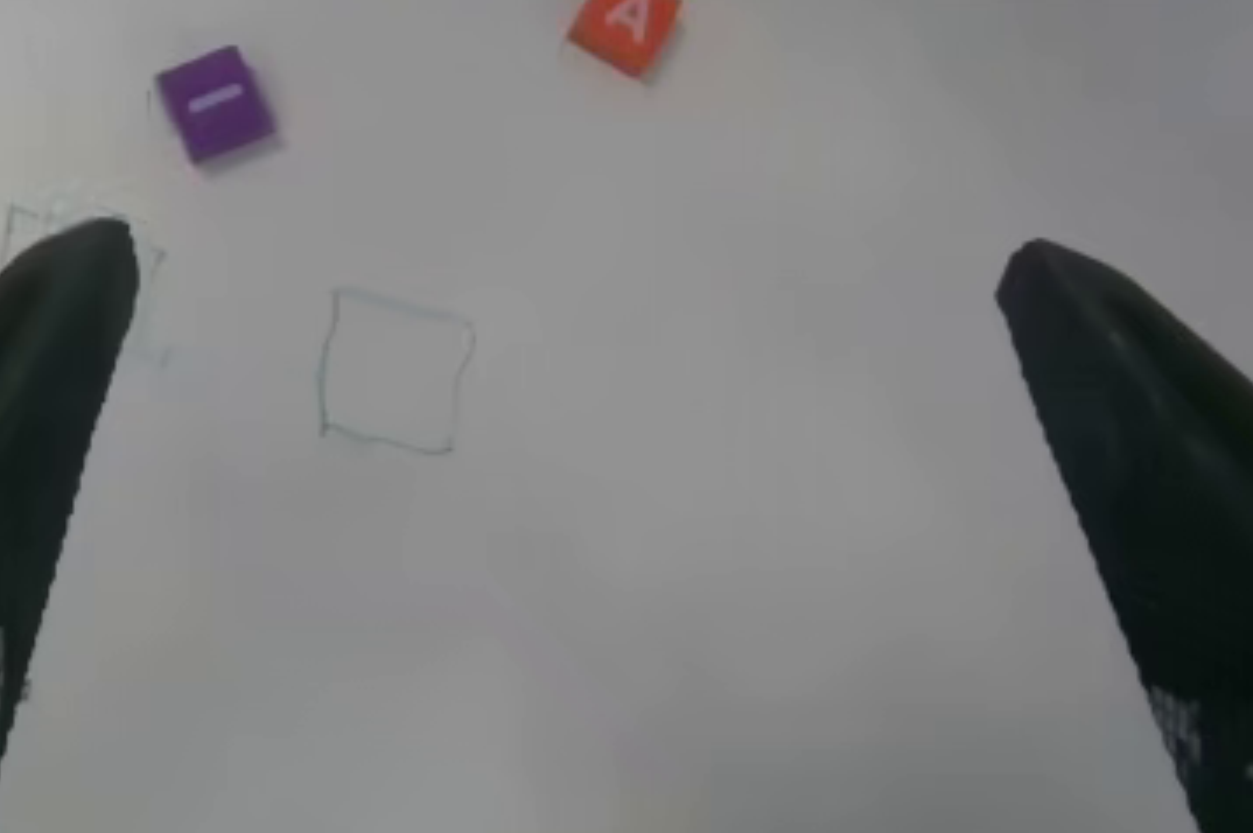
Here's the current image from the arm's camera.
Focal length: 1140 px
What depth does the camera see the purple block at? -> 37.6 cm
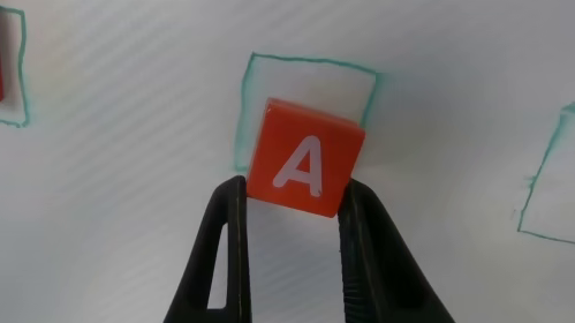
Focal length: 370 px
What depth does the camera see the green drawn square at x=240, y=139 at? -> 12.9 cm
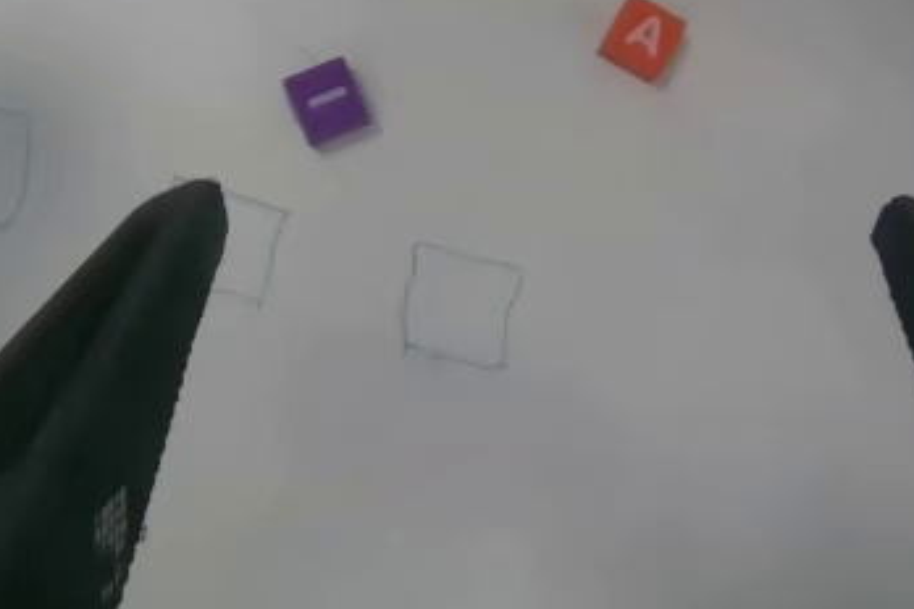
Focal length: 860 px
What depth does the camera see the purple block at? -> 37.3 cm
